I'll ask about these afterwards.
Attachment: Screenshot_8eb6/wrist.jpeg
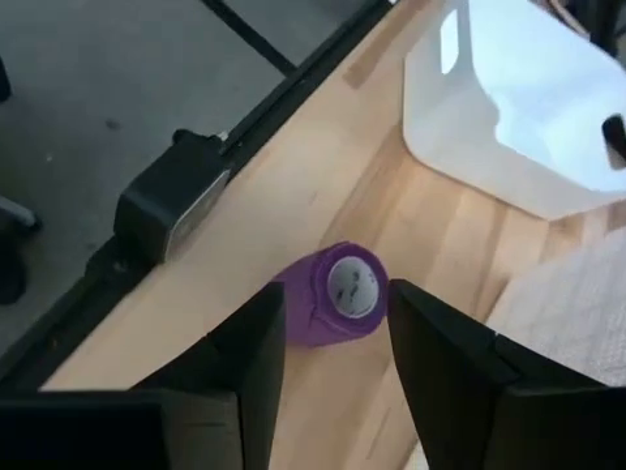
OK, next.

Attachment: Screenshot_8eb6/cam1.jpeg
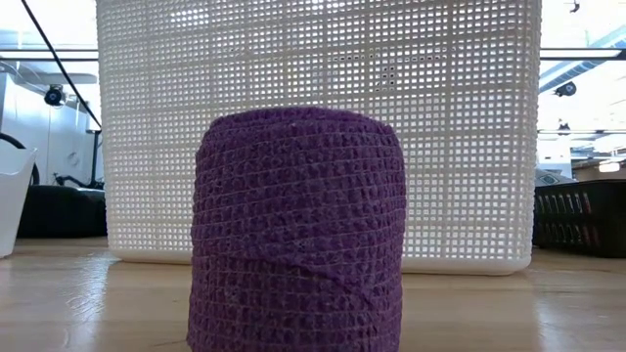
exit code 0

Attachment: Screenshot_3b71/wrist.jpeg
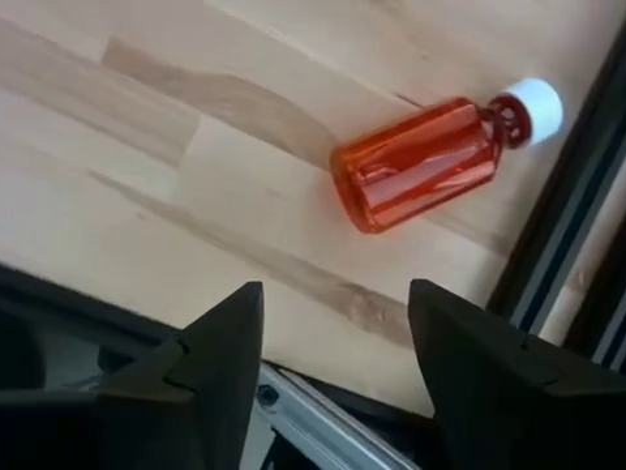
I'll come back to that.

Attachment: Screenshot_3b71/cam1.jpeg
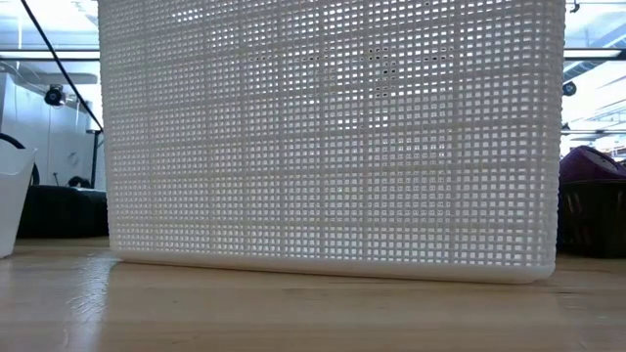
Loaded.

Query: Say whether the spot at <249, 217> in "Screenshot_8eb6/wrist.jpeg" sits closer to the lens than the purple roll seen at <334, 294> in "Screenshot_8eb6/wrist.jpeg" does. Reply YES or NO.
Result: NO
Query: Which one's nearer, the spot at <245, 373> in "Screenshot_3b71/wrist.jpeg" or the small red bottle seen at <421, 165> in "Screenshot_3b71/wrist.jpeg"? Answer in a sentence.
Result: Between the spot at <245, 373> in "Screenshot_3b71/wrist.jpeg" and the small red bottle seen at <421, 165> in "Screenshot_3b71/wrist.jpeg", the one closer to the camera is the spot at <245, 373> in "Screenshot_3b71/wrist.jpeg".
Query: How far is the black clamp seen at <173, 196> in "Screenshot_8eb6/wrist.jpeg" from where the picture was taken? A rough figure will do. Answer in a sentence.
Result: Along the camera's viewing axis, the black clamp seen at <173, 196> in "Screenshot_8eb6/wrist.jpeg" is 17 cm out.
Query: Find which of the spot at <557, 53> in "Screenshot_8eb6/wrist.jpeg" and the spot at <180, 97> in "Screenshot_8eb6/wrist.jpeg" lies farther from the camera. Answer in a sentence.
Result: Of the pair the spot at <557, 53> in "Screenshot_8eb6/wrist.jpeg" and the spot at <180, 97> in "Screenshot_8eb6/wrist.jpeg", the one farther out is the spot at <180, 97> in "Screenshot_8eb6/wrist.jpeg".
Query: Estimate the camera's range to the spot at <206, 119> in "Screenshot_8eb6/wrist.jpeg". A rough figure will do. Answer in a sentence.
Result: The estimated depth of the spot at <206, 119> in "Screenshot_8eb6/wrist.jpeg" from the camera is 119 cm.
